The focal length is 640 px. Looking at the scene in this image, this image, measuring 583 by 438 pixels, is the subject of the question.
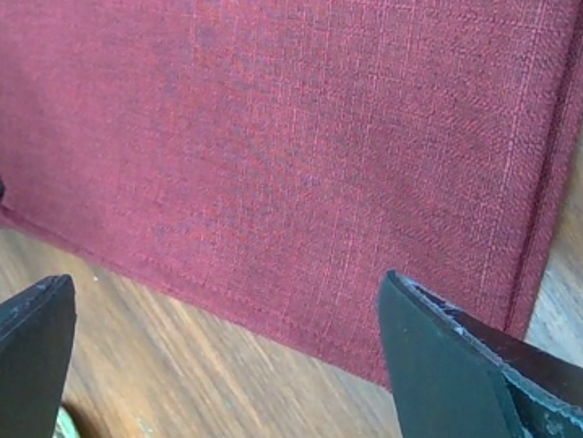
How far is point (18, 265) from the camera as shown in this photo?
0.315m

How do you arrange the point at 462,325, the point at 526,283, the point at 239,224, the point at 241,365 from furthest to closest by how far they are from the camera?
the point at 241,365 → the point at 239,224 → the point at 526,283 → the point at 462,325

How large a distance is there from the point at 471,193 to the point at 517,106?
27 mm

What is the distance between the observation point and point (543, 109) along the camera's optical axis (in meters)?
0.170

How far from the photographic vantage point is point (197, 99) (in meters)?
0.227

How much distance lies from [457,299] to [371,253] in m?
0.029

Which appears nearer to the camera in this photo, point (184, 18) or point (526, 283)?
point (526, 283)

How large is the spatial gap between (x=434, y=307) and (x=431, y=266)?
0.075 m

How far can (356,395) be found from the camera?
226 mm

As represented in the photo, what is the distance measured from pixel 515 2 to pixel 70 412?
27.9 centimetres

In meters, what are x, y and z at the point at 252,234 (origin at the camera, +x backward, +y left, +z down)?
(-0.228, 0.014, 0.005)

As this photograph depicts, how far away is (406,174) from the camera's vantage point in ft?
0.633

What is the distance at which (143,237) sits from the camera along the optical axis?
260 mm

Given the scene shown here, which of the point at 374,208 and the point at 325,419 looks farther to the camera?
the point at 325,419

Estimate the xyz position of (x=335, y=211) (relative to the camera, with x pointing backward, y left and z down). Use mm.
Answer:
(-209, -14, -2)

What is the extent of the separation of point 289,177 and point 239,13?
0.057 m

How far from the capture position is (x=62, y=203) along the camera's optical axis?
0.282 metres

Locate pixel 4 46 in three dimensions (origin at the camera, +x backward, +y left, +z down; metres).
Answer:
(-0.276, 0.130, -0.078)

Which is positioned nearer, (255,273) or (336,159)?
(336,159)

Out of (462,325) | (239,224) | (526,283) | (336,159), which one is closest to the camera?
(462,325)

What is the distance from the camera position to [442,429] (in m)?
0.110

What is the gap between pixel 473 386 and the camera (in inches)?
3.79

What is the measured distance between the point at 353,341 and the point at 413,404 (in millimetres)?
90
